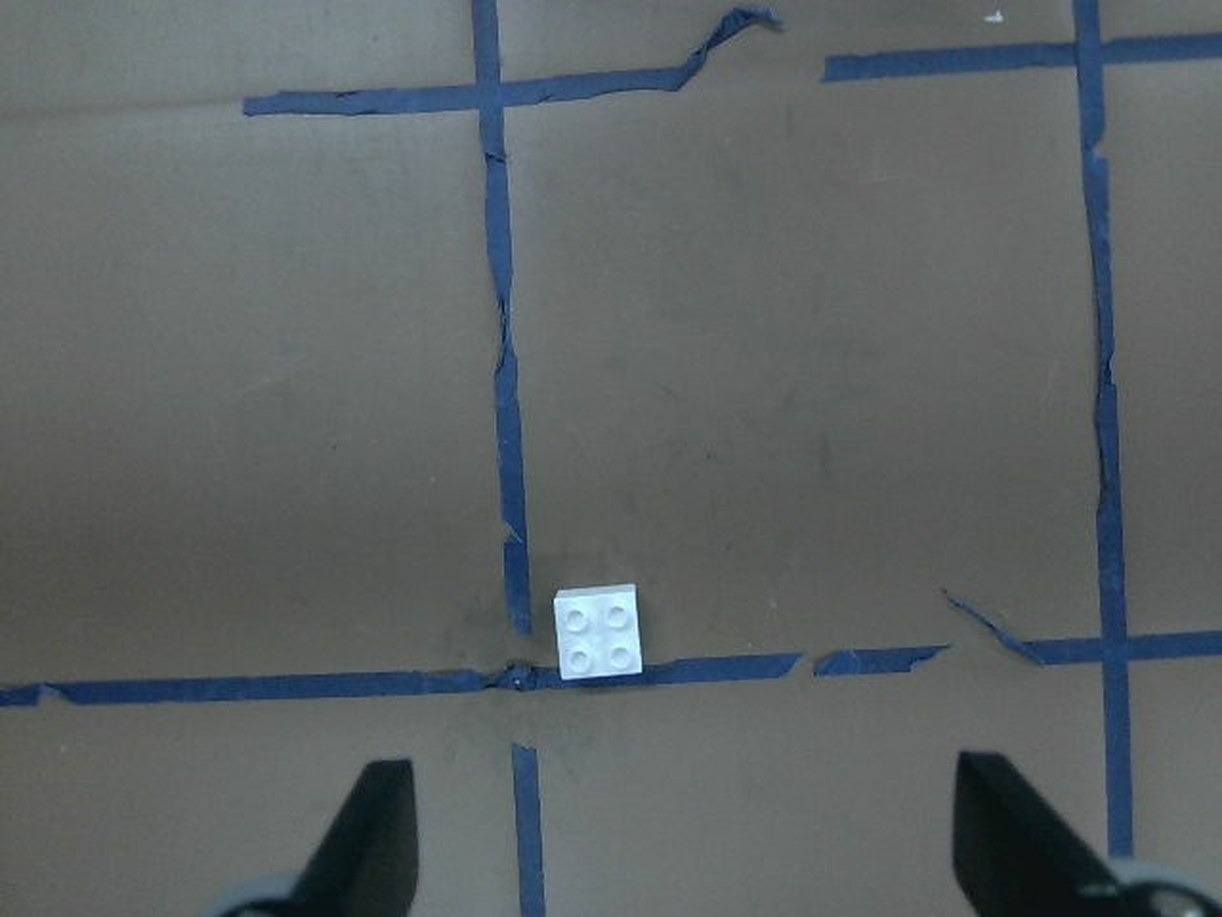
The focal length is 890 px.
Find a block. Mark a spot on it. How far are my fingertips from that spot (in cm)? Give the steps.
Where the fingertips would meet: pixel (680, 778), depth ≈ 16.0 cm
Block: pixel (596, 619), depth ≈ 34.3 cm
Forward = object depth - fingertip depth = 34.3 - 16.0 = 18.3 cm
Right of the fingertips ≈ -1.9 cm
Down from the fingertips ≈ 0.5 cm
Total distance = √(forward² + right² + down²) = √(18.3² + (-1.9)² + 0.5²) = 18.4 cm
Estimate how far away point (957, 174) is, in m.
0.354
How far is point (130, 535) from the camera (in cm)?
37.1
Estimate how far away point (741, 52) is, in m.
0.357
